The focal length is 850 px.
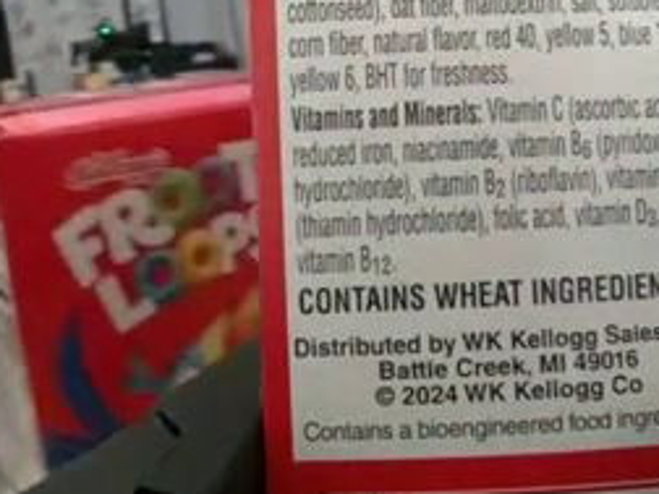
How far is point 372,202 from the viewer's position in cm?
7.4

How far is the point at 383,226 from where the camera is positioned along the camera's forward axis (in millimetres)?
73

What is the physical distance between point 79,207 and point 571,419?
0.364ft

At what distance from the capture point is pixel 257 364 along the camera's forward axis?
87 mm

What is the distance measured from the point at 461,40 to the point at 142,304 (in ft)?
0.362

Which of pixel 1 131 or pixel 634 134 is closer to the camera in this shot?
pixel 634 134

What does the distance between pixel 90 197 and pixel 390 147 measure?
9.9cm

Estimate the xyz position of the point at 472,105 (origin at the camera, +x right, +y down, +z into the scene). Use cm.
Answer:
(1.3, -1.2, 7.3)

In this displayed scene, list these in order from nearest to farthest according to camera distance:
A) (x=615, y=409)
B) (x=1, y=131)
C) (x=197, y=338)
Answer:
(x=615, y=409) < (x=1, y=131) < (x=197, y=338)

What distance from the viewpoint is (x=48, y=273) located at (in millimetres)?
160

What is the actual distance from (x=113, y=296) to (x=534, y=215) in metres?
0.110

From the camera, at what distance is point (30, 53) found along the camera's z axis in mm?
3828

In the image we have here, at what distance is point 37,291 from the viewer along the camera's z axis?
0.160m

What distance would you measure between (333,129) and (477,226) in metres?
0.015

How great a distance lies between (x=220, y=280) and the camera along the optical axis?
175mm

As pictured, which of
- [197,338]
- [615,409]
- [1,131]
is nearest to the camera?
[615,409]

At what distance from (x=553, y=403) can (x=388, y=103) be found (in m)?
0.030

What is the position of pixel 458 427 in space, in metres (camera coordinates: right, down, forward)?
(0.011, 0.015, 0.073)

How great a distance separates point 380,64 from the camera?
74 mm

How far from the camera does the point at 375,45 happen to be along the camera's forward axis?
0.074 meters

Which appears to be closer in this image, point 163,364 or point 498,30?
point 498,30

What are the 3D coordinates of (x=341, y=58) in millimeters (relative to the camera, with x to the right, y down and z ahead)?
(1, -17, 74)

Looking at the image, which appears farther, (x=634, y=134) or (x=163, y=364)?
(x=163, y=364)
